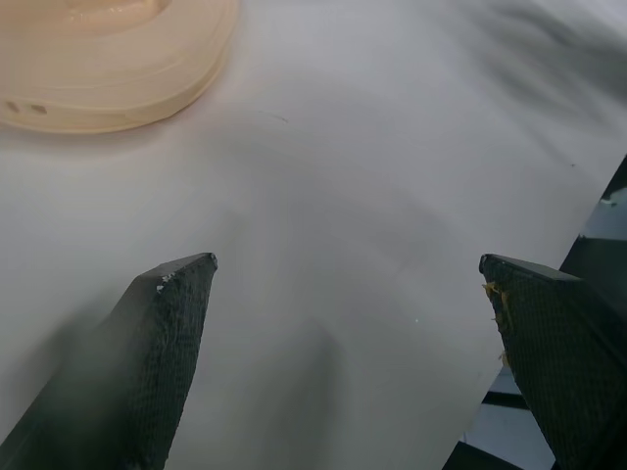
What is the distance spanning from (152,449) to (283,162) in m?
0.12

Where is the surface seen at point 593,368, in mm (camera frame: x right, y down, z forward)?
(45, 21, 61)

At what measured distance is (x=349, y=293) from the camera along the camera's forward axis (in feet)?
0.45

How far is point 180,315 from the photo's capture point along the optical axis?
2.95 inches

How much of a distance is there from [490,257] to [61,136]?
5.88 inches

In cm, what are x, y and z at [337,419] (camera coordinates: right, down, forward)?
(0.8, 5.6, 11.7)

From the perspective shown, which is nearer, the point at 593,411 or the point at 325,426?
the point at 593,411

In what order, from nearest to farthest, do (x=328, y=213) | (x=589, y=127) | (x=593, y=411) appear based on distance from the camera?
(x=593, y=411) → (x=328, y=213) → (x=589, y=127)

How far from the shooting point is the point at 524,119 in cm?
21.1

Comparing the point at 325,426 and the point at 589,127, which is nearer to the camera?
the point at 325,426

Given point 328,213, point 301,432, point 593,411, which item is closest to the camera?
point 593,411

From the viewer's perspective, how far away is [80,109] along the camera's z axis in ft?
0.43

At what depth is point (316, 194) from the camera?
6.14 inches

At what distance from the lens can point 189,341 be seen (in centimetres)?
8.0

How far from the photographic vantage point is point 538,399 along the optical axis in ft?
0.24

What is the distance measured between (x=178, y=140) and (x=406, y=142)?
3.99 inches

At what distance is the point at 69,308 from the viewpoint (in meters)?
0.11

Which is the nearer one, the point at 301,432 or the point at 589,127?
the point at 301,432

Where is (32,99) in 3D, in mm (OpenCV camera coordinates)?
(-92, -45, 126)

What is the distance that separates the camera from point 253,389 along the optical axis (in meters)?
0.11

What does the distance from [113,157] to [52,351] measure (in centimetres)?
7.0

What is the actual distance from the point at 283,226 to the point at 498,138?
0.13 meters
